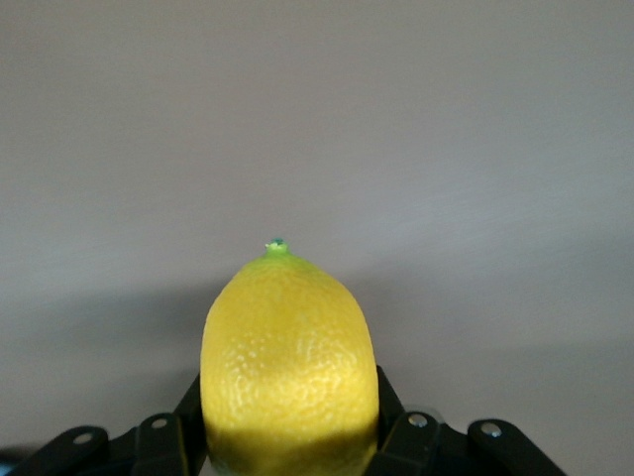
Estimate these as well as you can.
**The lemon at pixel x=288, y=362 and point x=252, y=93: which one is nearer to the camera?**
lemon at pixel x=288, y=362

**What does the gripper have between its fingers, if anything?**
A yellow lemon

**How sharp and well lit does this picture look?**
The lighting is dim and the grey background is soft and blurry, while the middle of the view is fairly clear.

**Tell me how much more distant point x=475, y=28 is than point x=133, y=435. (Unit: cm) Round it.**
10

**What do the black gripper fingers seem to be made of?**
Black plastic with metal screws or pins

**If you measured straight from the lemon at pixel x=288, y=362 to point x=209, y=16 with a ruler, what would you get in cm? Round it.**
21

